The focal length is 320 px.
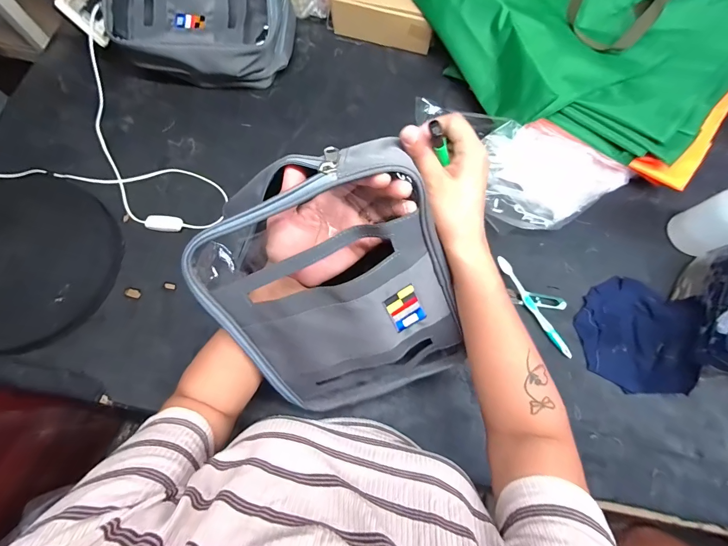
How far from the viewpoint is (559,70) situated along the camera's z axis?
0.55 metres

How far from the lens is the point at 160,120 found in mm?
611

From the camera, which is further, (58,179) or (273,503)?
(58,179)

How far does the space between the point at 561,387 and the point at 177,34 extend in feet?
2.75

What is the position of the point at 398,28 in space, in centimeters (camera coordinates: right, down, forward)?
(6.7, -48.3, 63.7)

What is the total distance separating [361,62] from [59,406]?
1135 mm

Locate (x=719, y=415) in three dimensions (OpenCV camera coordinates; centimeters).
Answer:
(51.4, 20.7, 46.7)

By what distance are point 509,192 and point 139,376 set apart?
2.201 feet

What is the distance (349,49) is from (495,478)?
2.526 ft

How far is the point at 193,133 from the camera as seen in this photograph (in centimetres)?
61.0

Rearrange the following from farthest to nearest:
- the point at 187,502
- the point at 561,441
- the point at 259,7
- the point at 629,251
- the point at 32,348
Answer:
the point at 259,7 > the point at 629,251 > the point at 32,348 > the point at 561,441 > the point at 187,502

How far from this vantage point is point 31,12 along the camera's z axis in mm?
1078

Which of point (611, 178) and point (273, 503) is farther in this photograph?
point (611, 178)

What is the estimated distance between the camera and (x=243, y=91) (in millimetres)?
634

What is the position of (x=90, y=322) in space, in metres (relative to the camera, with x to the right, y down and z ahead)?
(-0.417, 0.076, 0.492)

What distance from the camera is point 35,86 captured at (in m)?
0.62

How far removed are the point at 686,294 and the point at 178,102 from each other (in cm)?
93.3

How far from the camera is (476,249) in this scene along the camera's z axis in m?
0.28

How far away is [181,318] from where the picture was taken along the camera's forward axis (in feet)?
1.68

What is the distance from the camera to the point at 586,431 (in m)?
0.46

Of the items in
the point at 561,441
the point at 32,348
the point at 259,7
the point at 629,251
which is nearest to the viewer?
the point at 561,441

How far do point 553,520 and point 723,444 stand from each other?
17.75 inches
